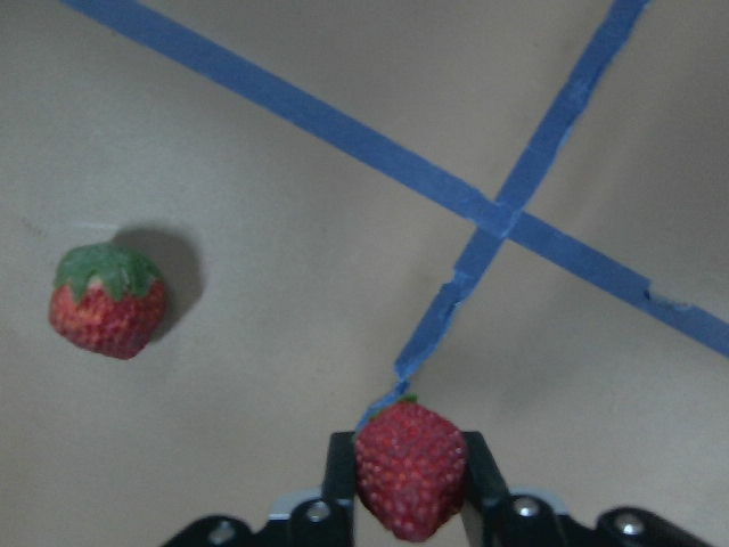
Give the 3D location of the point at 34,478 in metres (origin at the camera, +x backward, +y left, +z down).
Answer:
(-0.195, 0.123, 0.075)

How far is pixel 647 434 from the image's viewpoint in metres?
0.183

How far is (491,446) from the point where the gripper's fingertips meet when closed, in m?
0.041

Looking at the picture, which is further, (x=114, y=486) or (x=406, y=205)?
(x=114, y=486)

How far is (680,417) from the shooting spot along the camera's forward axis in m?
0.181

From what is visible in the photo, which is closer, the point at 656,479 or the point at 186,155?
the point at 186,155

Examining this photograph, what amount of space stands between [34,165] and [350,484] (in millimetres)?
134

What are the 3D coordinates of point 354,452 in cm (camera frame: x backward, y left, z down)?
(-14.3, 0.3, 4.8)

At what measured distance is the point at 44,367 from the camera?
7.16 inches

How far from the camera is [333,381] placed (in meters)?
0.180

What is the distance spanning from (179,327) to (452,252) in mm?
93

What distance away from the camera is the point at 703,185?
0.519 feet

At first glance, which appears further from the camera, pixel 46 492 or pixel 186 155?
pixel 46 492

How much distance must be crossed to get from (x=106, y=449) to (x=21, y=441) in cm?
3.1

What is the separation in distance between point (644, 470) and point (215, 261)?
16.5 cm

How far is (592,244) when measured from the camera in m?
0.164

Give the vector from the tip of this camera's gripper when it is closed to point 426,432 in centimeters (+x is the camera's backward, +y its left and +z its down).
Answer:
(2.5, -0.3, -1.8)

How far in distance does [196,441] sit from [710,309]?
0.586 ft

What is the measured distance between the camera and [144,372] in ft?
0.593

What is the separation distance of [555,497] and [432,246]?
0.098m

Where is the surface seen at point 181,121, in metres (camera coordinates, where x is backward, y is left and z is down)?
(-0.157, 0.055, -0.046)

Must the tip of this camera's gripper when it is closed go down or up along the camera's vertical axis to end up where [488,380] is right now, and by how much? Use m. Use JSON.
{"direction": "up", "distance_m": 0.022}

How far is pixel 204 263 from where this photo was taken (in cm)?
16.9

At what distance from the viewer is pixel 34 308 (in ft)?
0.577

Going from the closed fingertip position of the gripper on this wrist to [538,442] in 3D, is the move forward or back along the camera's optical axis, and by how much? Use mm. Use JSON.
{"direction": "forward", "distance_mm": 25}
